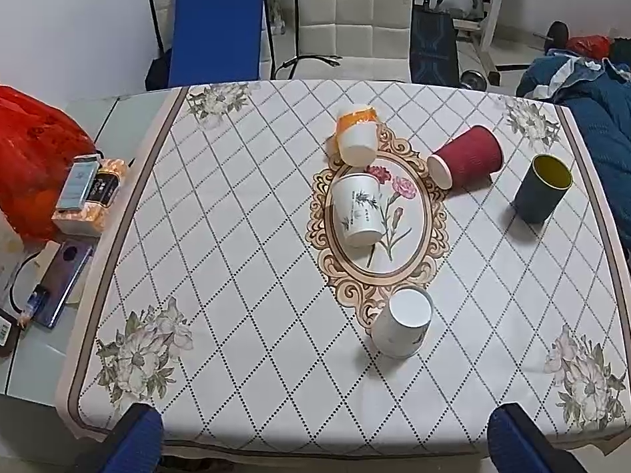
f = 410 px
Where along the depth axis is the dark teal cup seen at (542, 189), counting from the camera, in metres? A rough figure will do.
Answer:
0.56
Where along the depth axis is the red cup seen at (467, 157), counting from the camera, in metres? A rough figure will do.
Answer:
0.61
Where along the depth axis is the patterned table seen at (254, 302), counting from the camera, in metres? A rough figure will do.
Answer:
0.58
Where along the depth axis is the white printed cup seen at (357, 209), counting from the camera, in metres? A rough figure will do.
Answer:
0.58
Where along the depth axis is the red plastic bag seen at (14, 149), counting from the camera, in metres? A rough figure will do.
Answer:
0.54
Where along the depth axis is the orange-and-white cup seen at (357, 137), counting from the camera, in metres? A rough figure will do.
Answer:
0.64
